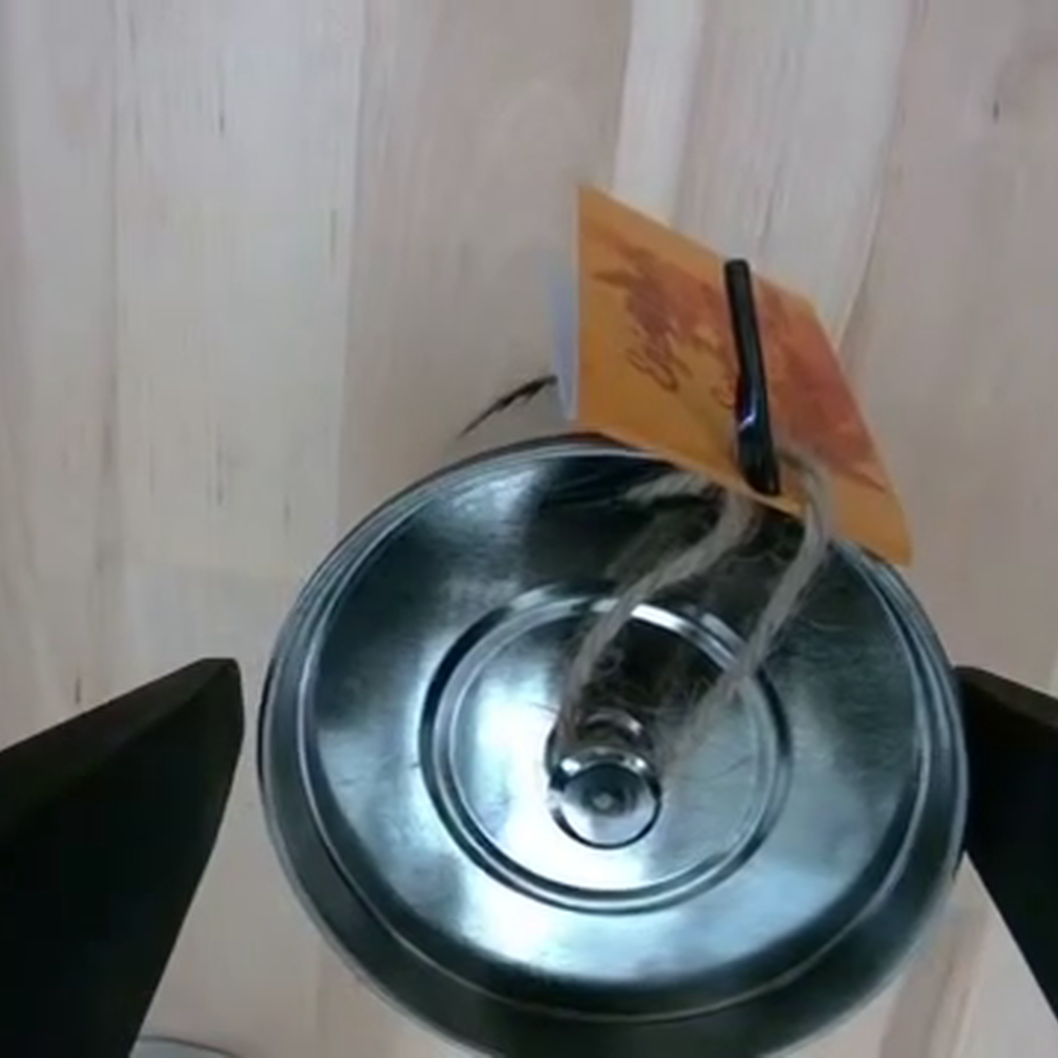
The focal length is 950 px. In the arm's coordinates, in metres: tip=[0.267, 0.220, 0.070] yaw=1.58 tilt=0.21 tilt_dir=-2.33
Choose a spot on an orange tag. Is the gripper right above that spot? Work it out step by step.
Orange tag: at (656, 362)
Spot straight below the gripper: (581, 704)
Error right in the picture ≈ 0.007 m
Error up in the picture ≈ 0.039 m
Picture right, in the arm's axes = (cos(yaw), sin(yaw)) = (cos(1.58), sin(1.58)) = (-0.009, 1.000)
Picture up, in the arm's axes = (-sin(yaw), cos(yaw)) = (-1.000, -0.009)
Move = error right * picture right + error up * picture up = 0.007 * (-0.009, 1.000) + 0.039 * (-1.000, -0.009) = (-0.039, 0.007) m
New position = tip + move = (0.267, 0.220) + (-0.039, 0.007) = (0.228, 0.227) m
Distance to move = sqrt((-0.039)^2 + 0.007^2) = 0.040 m
Lined up (within 0.02 m)? 0.040 >= 0.02, so no
